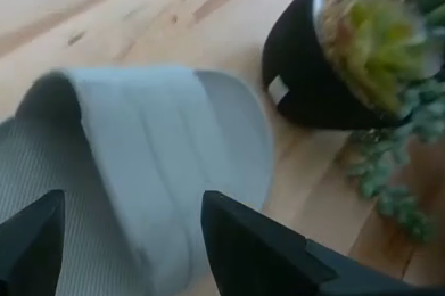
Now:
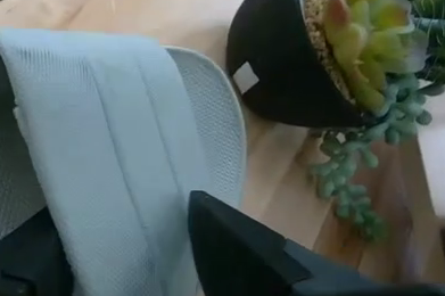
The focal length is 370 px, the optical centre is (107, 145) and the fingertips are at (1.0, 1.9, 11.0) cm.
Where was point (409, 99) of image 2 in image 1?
[435, 101]
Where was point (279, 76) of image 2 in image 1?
[304, 87]
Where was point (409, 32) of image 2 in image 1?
[417, 43]
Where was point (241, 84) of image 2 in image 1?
[275, 96]
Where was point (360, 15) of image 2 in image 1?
[365, 33]
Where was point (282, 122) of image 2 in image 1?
[317, 128]
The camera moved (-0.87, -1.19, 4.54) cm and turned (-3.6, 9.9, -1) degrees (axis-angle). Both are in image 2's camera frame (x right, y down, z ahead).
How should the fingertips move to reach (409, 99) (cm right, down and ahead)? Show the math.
Match in image 1: (435, 101)
Lens distortion: small
With the camera's turn undone = (435, 101) rotated by (3.6, -9.9, 1) degrees = (338, 89)
Disparity in x = 338 − 409 = -71 px
Pixels from centre = 338 − 107 = 231 px
Depth = (focal length × move right − pixels from centre × move ahead) ÷ disparity = (370 × (-0.87) − 231 × 4.54) ÷ (-71) = (-321.9 − 1048.74) ÷ (-71) = -1370.64 ÷ (-71) = 19.3 cm
Right of the camera ≈ 16.0 cm
Down from the camera ≈ -2.4 cm
Offset = (right, down, depth) − fingertips = (16.0, -2.4, 19.3) − (1.0, 1.9, 11.0) = (15.0, -4.3, 8.3) cm
Between the fingers? no
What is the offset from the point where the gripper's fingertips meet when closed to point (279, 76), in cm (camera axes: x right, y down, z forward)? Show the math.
Match in image 1: (304, 87)
Lens distortion: small
With the camera's turn undone = (304, 87) rotated by (3.6, -9.9, 1) degrees = (231, 71)
Disparity in x = 231 − 279 = -48 px
Pixels from centre = 231 − 107 = 124 px
Depth = (focal length × move right − pixels from centre × move ahead) ÷ disparity = (370 × (-0.87) − 124 × 4.54) ÷ (-48) = (-321.9 − 562.96) ÷ (-48) = -884.86 ÷ (-48) = 18.4 cm
Right of the camera = (x − centre x) × depth ÷ focal length = (279 − 107) × 18.4 ÷ 370 = 8.6 cm
Down from the camera = (y − centre y) × depth ÷ focal length = (76 − 145) × 18.4 ÷ 370 = -3.4 cm
Offset = (right, down, depth) − fingertips = (8.6, -3.4, 18.4) − (1.0, 1.9, 11.0) = (7.6, -5.3, 7.4) cm
Between the fingers? no
